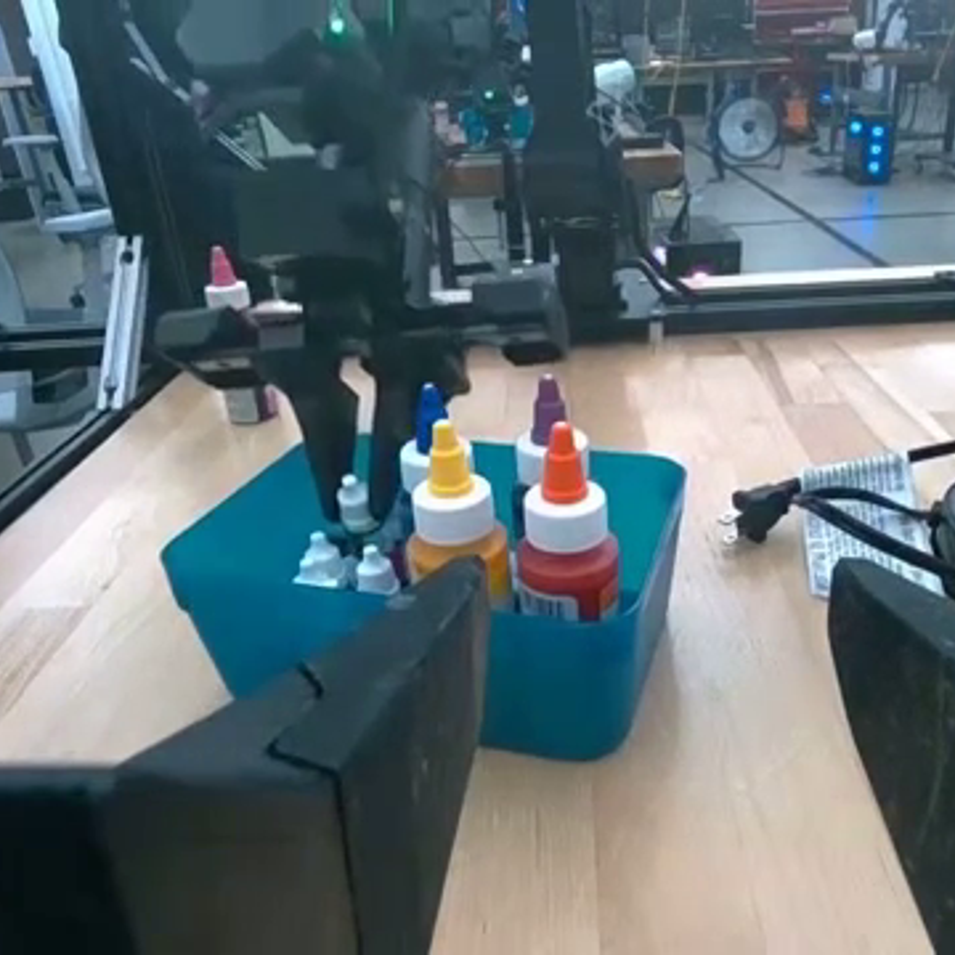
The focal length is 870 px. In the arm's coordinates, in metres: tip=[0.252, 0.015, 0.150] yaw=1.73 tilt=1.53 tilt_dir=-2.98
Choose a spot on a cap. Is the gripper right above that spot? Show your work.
Cap: at (454, 494)
Spot straight below the gripper: below the image
Offset right in the image ≈ -0.056 m
Offset up in the image ≈ 0.166 m
Image right, in the arm's axes = (cos(yaw), sin(yaw)) = (cos(1.73), sin(1.73)) = (-0.159, 0.987)
Image up, in the arm's axes = (-sin(yaw), cos(yaw)) = (-0.987, -0.159)
Move = offset right × image right + offset up × image up = -0.056 × (-0.159, 0.987) + 0.166 × (-0.987, -0.159) = (-0.155, -0.082) m
New position = tip + move = (0.252, 0.015) + (-0.155, -0.082) = (0.097, -0.067) m
Length of the move = √((-0.155)² + (-0.082)²) = 0.175 m
Lined up (within 0.02 m)? 0.175 ≥ 0.02, so no
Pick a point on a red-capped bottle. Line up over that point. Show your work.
Red-capped bottle: at (566, 555)
Spot straight below the gripper: below the image
Offset right in the image ≈ -0.020 m
Offset up in the image ≈ 0.147 m
Image right, in the arm's axes = (cos(yaw), sin(yaw)) = (cos(1.73), sin(1.73)) = (-0.159, 0.987)
Image up, in the arm's axes = (-sin(yaw), cos(yaw)) = (-0.987, -0.159)
Move = offset right × image right + offset up × image up = -0.020 × (-0.159, 0.987) + 0.147 × (-0.987, -0.159) = (-0.142, -0.043) m
New position = tip + move = (0.252, 0.015) + (-0.142, -0.043) = (0.110, -0.028) m
Length of the move = √((-0.142)² + (-0.043)²) = 0.148 m
Lined up to begin with (within 0.02 m)? 0.148 ≥ 0.02, so no
